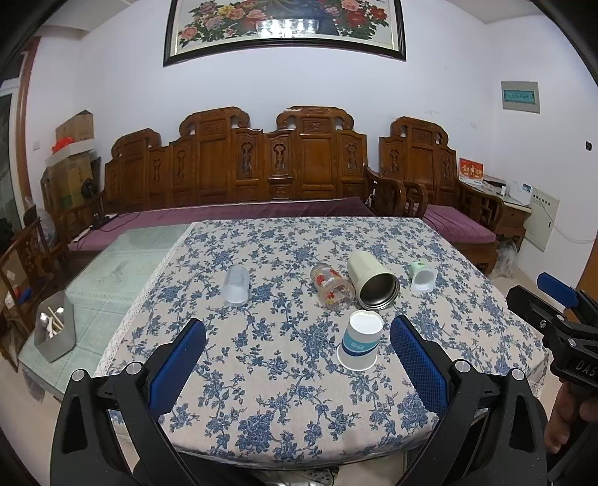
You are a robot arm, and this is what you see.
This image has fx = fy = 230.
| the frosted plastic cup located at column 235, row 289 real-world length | 0.092 meters. |
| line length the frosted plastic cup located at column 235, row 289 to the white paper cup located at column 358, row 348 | 0.270 meters. |
